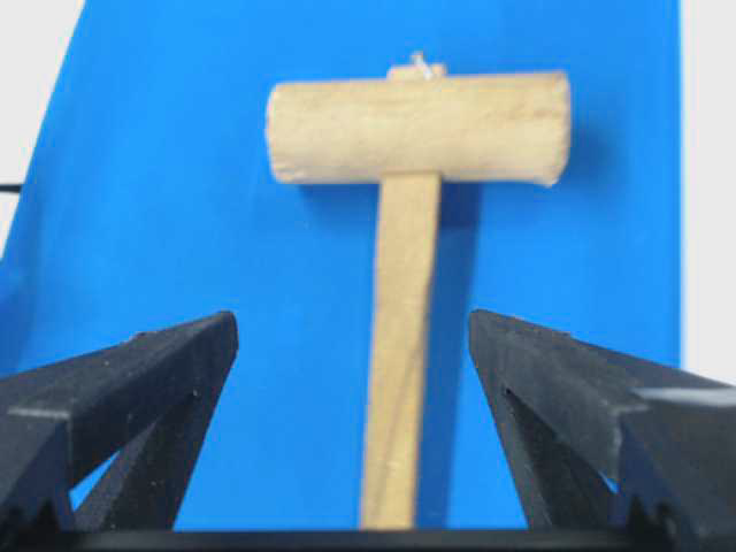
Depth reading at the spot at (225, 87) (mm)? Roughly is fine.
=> 364
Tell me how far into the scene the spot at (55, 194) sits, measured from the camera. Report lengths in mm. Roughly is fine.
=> 357
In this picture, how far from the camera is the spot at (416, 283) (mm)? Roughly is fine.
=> 293
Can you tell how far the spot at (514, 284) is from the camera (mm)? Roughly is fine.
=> 302
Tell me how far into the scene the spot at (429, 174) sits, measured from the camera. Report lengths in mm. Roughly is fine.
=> 307
